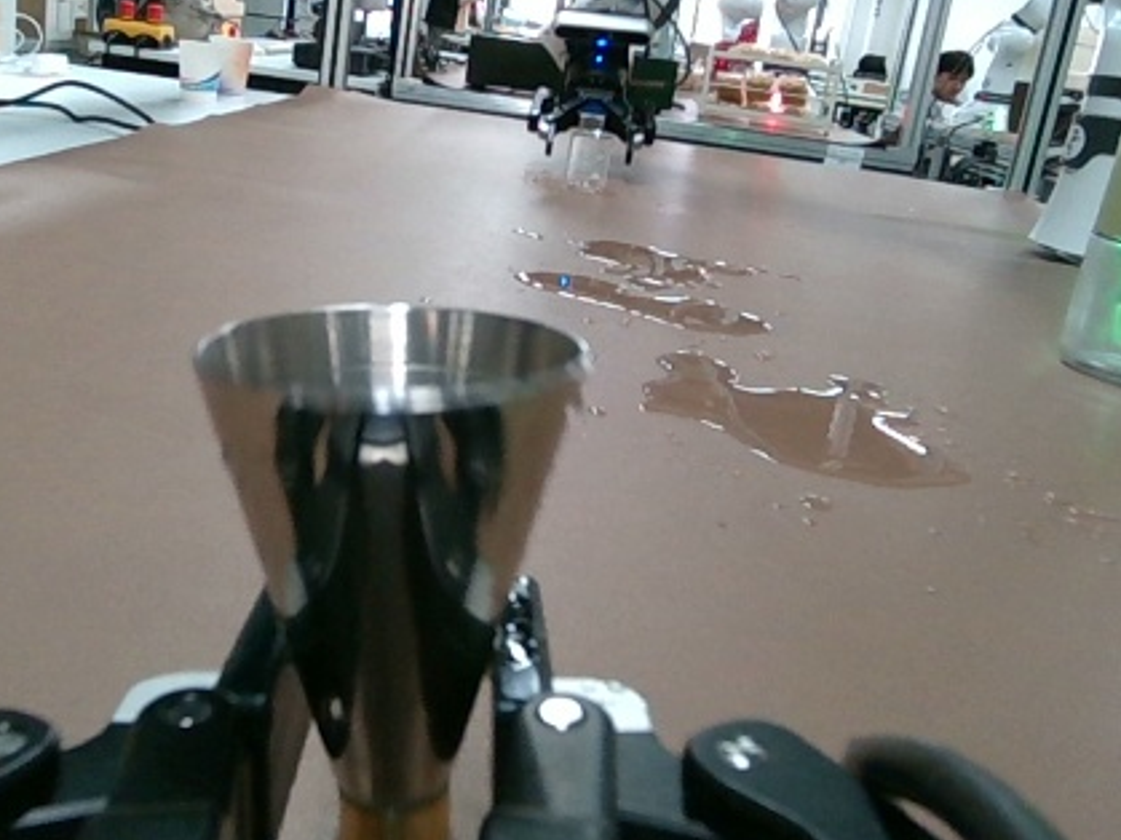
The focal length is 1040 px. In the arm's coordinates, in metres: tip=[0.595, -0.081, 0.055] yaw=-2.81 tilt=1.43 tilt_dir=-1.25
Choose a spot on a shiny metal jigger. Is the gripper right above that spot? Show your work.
Shiny metal jigger: pixel (383, 506)
Going straight down, the gripper lands at: (400, 668)
Offset right in the picture: about -0.004 m
Offset up in the picture: about -0.045 m (as if seen from straight overhead; perspective puts the point's pixel above the landing spot)
Picture right, in the arm's axes = (cos(yaw), sin(yaw)) = (cos(-2.81), sin(-2.81)) = (-0.946, -0.326)
Picture up, in the arm's axes = (-sin(yaw), cos(yaw)) = (0.326, -0.946)
Move = offset right * picture right + offset up * picture up = -0.004 * (-0.946, -0.326) + (-0.045) * (0.326, -0.946) = (-0.011, 0.044) m
Goal = tip + move = (0.595, -0.081) + (-0.011, 0.044) = (0.584, -0.037) m
Length of the move = sqrt((-0.011)^2 + 0.044^2) = 0.045 m
Lined up (within 0.02 m)? 0.045 >= 0.02, so no
